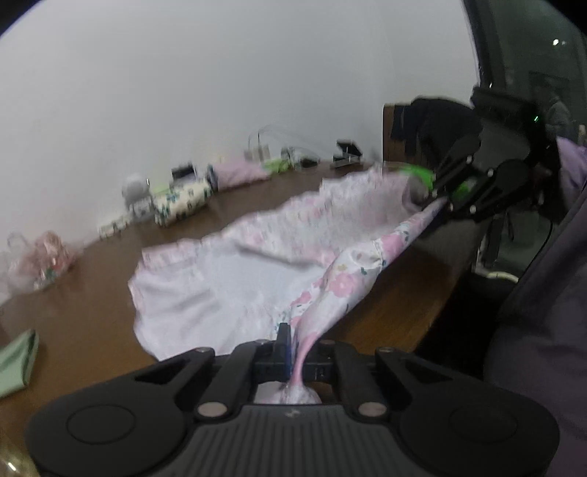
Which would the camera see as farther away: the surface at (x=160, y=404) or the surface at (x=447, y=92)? The surface at (x=447, y=92).
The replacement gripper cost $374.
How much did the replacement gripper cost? $374
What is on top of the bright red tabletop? The tabletop is brown rather than red, and a large piece of patterned fabric lies on it.
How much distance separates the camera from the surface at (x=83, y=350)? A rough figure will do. About 10 inches.
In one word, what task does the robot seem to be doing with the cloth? Folding
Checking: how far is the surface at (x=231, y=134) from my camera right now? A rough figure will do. About 33 inches.
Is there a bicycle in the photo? No, there is no bicycle in view.
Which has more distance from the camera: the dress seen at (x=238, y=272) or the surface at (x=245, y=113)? The surface at (x=245, y=113).
